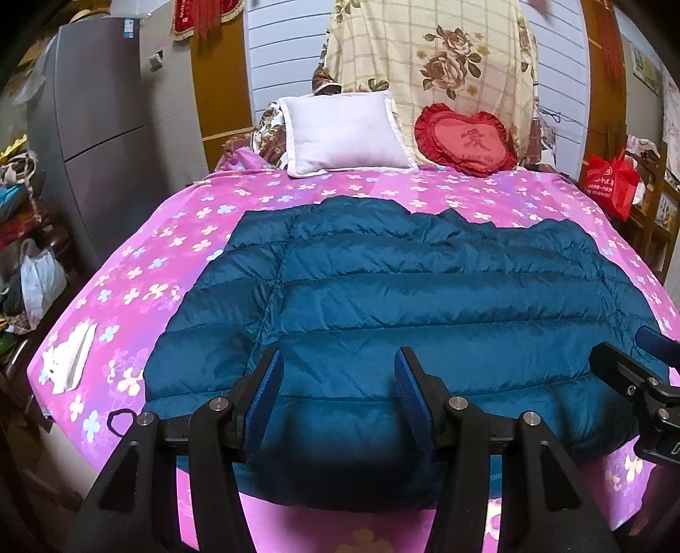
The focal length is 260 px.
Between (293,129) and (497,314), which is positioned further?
(293,129)

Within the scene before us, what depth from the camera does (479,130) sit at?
85.6 cm

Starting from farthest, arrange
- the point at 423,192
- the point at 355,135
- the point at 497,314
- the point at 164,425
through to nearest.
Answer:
1. the point at 355,135
2. the point at 423,192
3. the point at 497,314
4. the point at 164,425

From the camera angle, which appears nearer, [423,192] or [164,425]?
[164,425]

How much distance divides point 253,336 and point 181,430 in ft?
0.45

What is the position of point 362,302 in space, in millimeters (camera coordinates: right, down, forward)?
(17, 13, 198)

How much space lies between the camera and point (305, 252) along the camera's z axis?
24.5 cm

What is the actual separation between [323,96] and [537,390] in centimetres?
103.7

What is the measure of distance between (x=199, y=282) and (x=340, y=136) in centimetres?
71.5

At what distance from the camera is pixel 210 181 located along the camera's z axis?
2.231 ft

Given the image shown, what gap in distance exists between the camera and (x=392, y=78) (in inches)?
31.39

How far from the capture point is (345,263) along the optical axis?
0.23 meters

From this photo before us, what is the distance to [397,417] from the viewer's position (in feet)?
0.45

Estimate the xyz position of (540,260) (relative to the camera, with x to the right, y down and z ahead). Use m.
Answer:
(0.201, -0.025, 0.205)

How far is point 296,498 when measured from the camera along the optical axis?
0.365 ft

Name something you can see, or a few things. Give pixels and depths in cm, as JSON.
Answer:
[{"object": "red heart cushion", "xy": [465, 138], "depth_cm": 86.0}, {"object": "bed sheet", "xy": [177, 239], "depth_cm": 49.3}, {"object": "white pillow", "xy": [344, 132], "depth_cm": 75.1}]

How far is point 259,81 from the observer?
96.7 cm

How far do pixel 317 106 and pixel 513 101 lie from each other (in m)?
0.83
